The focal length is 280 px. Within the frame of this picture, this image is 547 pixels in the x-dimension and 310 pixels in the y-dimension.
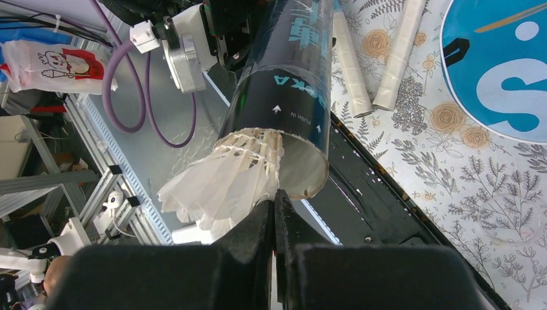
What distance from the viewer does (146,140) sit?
0.682 meters

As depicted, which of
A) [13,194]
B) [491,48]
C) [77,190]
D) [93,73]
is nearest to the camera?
[491,48]

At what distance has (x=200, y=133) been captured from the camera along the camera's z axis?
0.589 m

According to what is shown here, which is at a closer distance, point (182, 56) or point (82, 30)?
point (182, 56)

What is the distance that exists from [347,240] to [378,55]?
29.0 centimetres

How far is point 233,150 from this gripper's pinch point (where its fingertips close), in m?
0.032

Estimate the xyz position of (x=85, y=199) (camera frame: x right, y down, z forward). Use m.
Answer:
(-1.510, 0.329, 2.186)

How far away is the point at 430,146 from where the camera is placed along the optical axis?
15.23 inches

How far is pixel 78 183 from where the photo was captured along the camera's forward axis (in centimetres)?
216.9

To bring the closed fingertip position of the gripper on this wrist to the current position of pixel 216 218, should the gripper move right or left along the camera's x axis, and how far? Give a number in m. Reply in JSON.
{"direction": "left", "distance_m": 0.026}

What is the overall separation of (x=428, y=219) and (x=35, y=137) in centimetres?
280.8

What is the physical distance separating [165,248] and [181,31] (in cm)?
25.1

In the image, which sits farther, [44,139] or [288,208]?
[44,139]

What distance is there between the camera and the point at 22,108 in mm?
1237

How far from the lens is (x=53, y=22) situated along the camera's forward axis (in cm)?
62.5

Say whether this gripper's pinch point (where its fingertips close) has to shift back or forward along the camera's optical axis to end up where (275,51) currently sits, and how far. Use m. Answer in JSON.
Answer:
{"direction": "forward", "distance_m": 0.027}

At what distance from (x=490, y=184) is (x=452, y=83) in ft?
0.459

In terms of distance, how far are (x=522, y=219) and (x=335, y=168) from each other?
24.7 centimetres

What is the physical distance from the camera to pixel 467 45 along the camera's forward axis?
1.103 ft

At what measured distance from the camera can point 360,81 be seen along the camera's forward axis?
1.329 feet

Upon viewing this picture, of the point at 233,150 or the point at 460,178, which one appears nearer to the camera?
the point at 233,150

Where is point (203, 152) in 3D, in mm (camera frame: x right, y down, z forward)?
(-154, -12, 591)

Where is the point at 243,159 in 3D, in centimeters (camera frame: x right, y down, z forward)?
(-1.6, 0.1, 13.6)

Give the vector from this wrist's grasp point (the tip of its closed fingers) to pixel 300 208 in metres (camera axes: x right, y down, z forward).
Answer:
(0.043, 0.069, 0.341)

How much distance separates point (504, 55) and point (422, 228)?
242 millimetres

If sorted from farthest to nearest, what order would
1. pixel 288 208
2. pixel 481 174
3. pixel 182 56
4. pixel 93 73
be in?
pixel 93 73
pixel 481 174
pixel 182 56
pixel 288 208

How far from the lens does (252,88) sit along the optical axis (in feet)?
0.530
